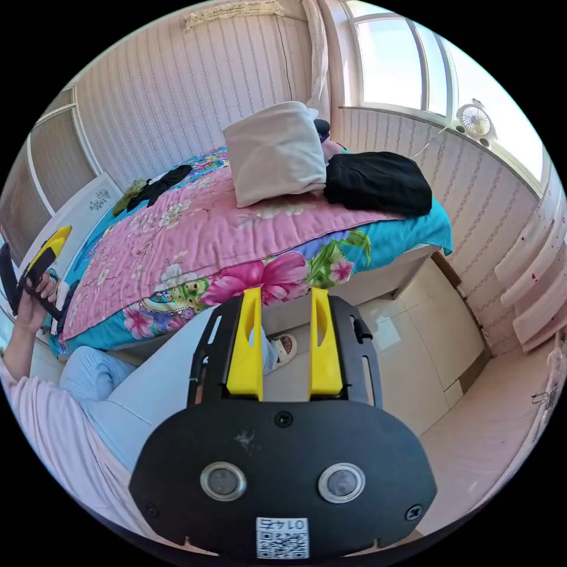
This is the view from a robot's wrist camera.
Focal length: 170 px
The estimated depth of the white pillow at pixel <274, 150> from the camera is thirty-eight centimetres.
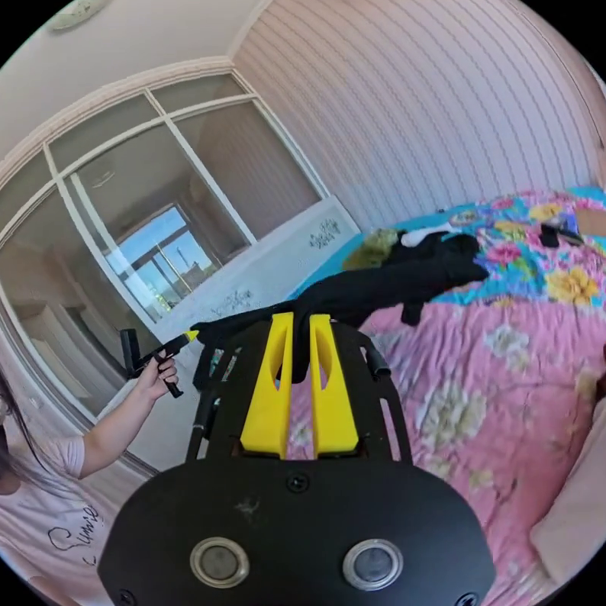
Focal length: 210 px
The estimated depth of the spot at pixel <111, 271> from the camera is one hundred nine centimetres.
